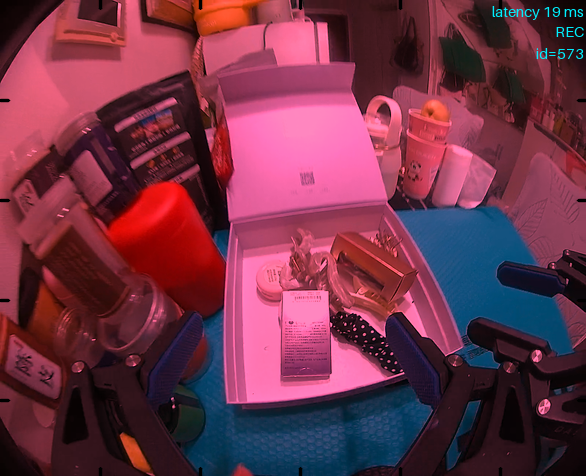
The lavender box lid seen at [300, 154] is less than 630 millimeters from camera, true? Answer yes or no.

yes

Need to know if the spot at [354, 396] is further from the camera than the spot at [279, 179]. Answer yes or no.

no

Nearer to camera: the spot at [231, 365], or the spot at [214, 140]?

the spot at [231, 365]

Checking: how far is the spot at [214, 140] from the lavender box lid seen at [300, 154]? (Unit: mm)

152 millimeters

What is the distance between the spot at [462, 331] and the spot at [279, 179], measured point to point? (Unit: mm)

321 millimeters

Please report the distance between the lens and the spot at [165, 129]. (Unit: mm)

222 millimeters

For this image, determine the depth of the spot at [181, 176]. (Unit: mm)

261 millimeters

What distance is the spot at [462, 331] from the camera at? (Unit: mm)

213 millimeters

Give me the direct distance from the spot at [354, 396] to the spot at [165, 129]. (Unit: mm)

378 millimeters

